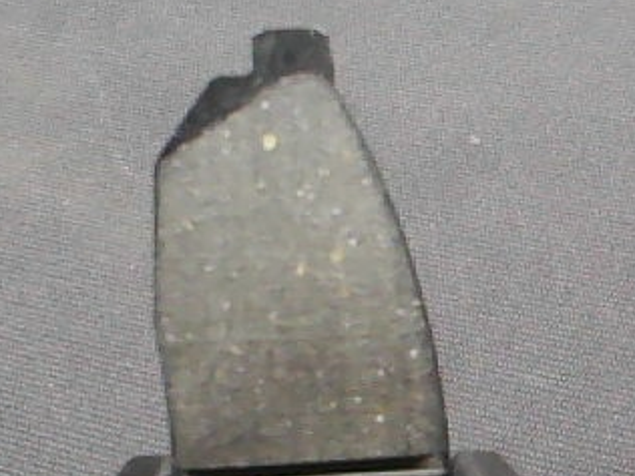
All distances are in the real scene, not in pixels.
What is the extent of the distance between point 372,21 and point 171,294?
0.336 meters

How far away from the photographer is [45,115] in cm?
42.4

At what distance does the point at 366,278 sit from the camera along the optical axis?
0.399 feet

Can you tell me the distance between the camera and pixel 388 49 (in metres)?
0.428

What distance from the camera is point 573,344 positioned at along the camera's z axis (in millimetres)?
336

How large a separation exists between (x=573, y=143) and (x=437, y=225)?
65 millimetres

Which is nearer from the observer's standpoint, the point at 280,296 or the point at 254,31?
the point at 280,296

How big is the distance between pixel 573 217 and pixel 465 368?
2.95 inches

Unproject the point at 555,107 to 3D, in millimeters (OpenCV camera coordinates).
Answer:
(95, -52, 400)

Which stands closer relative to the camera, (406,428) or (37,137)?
(406,428)

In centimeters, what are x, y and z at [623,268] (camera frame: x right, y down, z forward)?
(10.8, 1.1, 35.2)

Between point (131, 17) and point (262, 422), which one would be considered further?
point (131, 17)

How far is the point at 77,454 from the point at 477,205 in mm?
169

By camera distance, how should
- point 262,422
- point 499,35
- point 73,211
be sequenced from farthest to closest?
point 499,35 > point 73,211 > point 262,422

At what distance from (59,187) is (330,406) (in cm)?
30.3

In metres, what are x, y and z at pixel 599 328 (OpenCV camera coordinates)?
(0.096, 0.031, 0.338)

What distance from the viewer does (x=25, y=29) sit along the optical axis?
1.501ft

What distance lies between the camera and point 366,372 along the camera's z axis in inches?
4.72

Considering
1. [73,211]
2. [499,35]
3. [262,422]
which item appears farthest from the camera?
[499,35]

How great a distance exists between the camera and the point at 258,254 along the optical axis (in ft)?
0.399

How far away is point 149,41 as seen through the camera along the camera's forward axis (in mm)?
445

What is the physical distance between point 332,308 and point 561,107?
0.300m

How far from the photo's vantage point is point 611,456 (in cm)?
31.1
